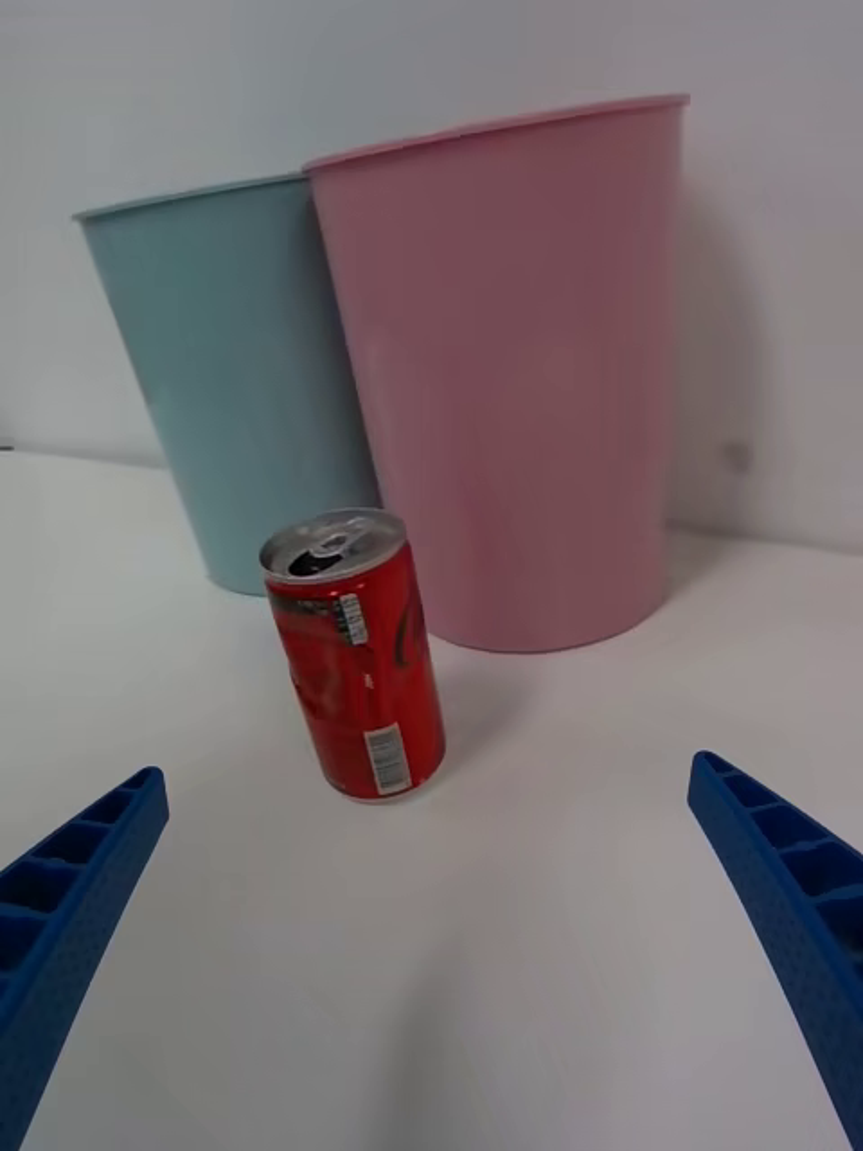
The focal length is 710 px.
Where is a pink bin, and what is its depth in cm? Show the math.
Position in the image: (511, 333)
Edge pixels: (494, 123), (602, 637)
Apparent size = sqrt((602 - 494)**2 + (637 - 123)**2) = 525 px
True size ~ 21.9 cm
Distance from the camera = focal length * true size / apparent size = 710 * 21.9 / 525 = 29.6 cm
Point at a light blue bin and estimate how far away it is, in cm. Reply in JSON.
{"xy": [232, 330], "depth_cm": 35.5}
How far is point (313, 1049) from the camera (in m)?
0.198
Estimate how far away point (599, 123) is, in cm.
23.9
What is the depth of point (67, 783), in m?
0.313
